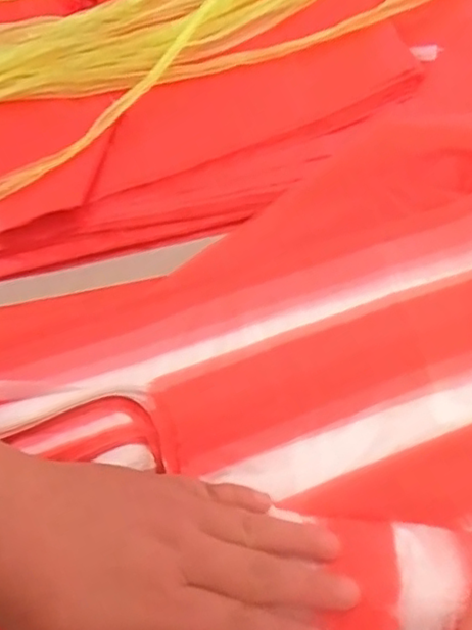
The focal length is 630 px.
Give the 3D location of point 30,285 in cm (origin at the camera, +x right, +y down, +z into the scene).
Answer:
(-13.9, -2.0, 43.4)

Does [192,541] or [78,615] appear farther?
[192,541]

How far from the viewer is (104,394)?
1.222 ft

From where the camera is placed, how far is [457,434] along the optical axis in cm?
36.7

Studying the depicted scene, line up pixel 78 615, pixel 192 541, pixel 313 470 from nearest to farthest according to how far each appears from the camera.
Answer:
pixel 78 615 → pixel 192 541 → pixel 313 470

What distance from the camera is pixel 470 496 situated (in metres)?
0.361

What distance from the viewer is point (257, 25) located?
50.9cm

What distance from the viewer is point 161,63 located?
47.6cm

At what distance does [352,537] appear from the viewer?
330mm

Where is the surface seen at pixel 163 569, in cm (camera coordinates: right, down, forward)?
(-3.2, 11.4, 28.7)

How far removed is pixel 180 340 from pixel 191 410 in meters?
0.043

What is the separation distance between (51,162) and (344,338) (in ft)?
0.753

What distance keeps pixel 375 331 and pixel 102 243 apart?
0.638ft

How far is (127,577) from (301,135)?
0.335 m

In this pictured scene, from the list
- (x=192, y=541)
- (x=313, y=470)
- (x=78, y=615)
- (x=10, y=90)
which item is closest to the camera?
(x=78, y=615)

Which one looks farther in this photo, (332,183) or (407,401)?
(332,183)

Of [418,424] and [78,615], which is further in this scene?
[418,424]

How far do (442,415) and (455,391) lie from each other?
17 mm

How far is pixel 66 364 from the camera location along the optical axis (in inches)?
14.85

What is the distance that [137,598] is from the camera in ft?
0.905

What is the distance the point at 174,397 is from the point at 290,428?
0.070 m

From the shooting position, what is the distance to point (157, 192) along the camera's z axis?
17.87 inches

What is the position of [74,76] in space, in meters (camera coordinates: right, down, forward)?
(-0.118, -0.175, 0.466)
